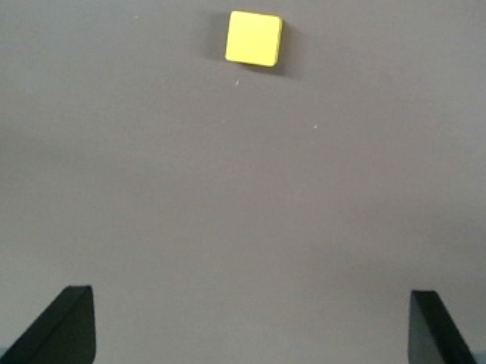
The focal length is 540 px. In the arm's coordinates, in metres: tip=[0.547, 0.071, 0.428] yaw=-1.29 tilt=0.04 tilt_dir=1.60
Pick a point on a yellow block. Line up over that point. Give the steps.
Yellow block: at (253, 32)
Spot straight below the gripper: (295, 120)
Gap right in the picture ≈ -0.038 m
Gap up in the picture ≈ 0.095 m
Picture right, in the arm's axes = (cos(yaw), sin(yaw)) = (cos(-1.29), sin(-1.29)) = (0.277, -0.961)
Picture up, in the arm's axes = (-sin(yaw), cos(yaw)) = (0.961, 0.277)
Move = gap right · picture right + gap up · picture up = -0.038 · (0.277, -0.961) + 0.095 · (0.961, 0.277) = (0.081, 0.063) m
New position = tip + move = (0.547, 0.071) + (0.081, 0.063) = (0.628, 0.134) m
Distance to move = √(0.081² + 0.063²) = 0.103 m
Lined up before moving (within 0.02 m)? 0.103 ≥ 0.02, so no
